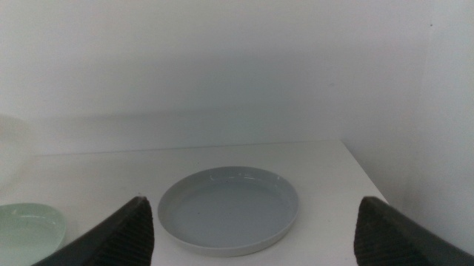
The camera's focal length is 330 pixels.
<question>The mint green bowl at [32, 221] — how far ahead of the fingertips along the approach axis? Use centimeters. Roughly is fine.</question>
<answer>28</answer>
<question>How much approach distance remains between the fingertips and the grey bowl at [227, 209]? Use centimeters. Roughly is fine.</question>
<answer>29</answer>
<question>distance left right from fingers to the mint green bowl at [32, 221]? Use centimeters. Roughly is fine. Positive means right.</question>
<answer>-28</answer>
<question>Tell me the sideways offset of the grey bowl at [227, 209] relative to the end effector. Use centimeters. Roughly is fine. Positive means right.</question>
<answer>-2</answer>
